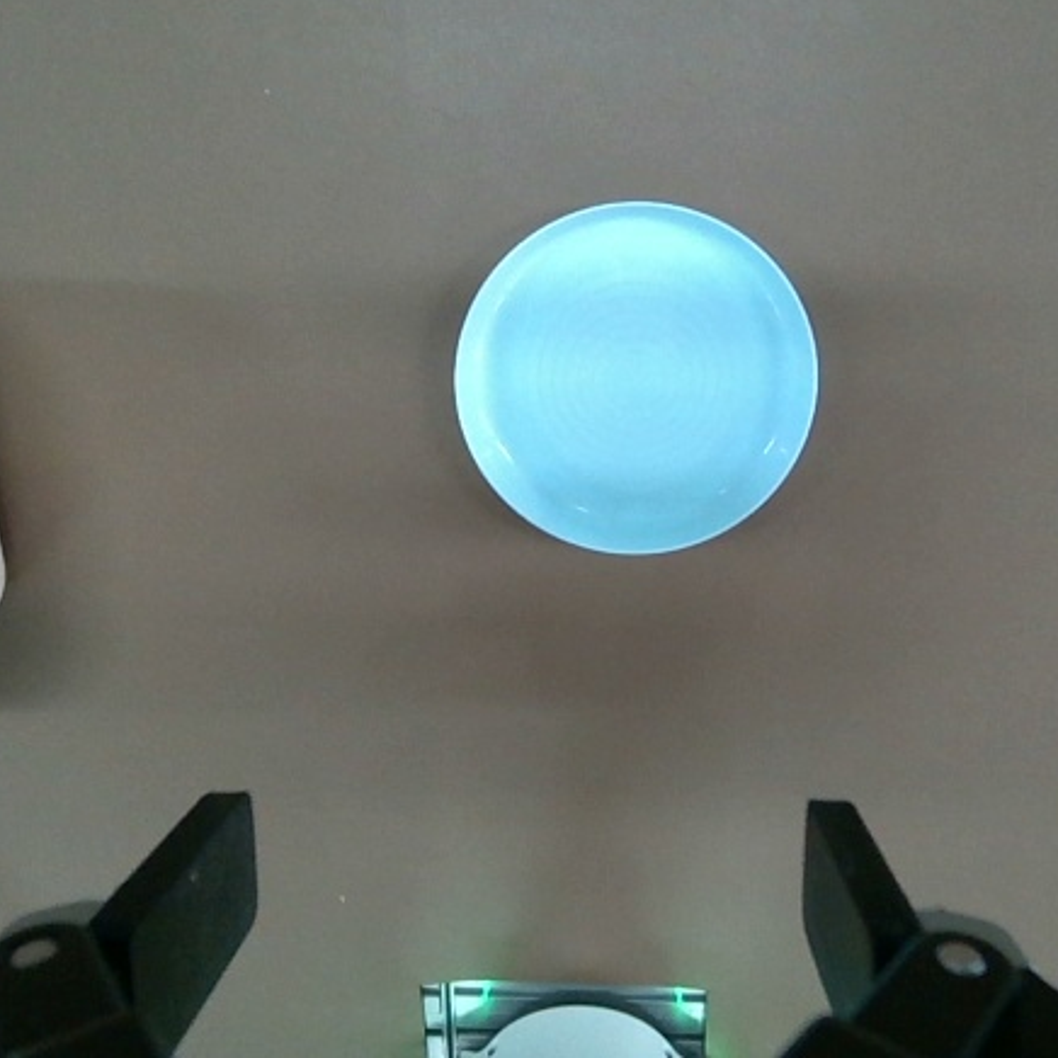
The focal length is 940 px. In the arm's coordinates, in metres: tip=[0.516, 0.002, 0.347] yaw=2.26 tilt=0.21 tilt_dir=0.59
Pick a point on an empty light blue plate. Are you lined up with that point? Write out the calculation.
Empty light blue plate: pixel (636, 374)
Where the gripper would land: (586, 381)
Offset right in the image ~ 0.027 m
Offset up in the image ~ 0.004 m
Image right, in the arm's axes = (cos(yaw), sin(yaw)) = (cos(2.26), sin(2.26)) = (-0.636, 0.772)
Image up, in the arm's axes = (-sin(yaw), cos(yaw)) = (-0.772, -0.636)
Move = offset right * image right + offset up * image up = 0.027 * (-0.636, 0.772) + 0.004 * (-0.772, -0.636) = (-0.020, 0.018) m
Goal = tip + move = (0.516, 0.002) + (-0.020, 0.018) = (0.496, 0.020) m
Distance to move = sqrt((-0.020)**2 + 0.018**2) = 0.027 m
Lined up (within 0.02 m)? 0.027 >= 0.02, so no
